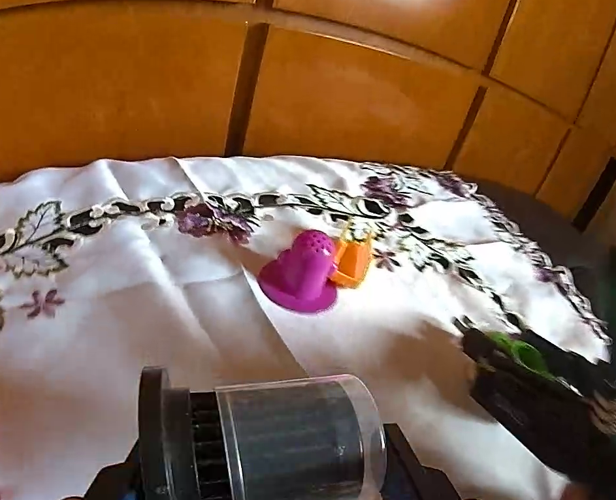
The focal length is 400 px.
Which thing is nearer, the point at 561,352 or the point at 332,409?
the point at 332,409

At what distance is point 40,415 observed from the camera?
0.479 ft

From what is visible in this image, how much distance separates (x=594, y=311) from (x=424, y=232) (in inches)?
10.27

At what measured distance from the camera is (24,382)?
15.5cm

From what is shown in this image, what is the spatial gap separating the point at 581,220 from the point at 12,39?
56.57 inches

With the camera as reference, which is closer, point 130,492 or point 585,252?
point 130,492

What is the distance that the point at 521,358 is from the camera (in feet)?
0.801

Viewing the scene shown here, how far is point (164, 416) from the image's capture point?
0.283ft

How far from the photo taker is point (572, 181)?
0.944 metres

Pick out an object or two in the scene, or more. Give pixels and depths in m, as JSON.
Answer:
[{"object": "black cylindrical filter", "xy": [268, 449], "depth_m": 0.089}]

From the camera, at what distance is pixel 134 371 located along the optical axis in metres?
0.183

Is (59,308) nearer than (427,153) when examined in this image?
Yes

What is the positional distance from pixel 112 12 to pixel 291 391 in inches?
15.00

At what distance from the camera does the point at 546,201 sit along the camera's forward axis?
936 mm

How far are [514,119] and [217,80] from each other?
0.558 metres

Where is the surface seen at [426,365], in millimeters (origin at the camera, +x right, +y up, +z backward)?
(81, -75, -254)

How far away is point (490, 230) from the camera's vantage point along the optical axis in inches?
18.34

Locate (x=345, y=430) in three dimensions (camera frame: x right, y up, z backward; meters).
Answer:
(0.011, -0.046, -0.096)
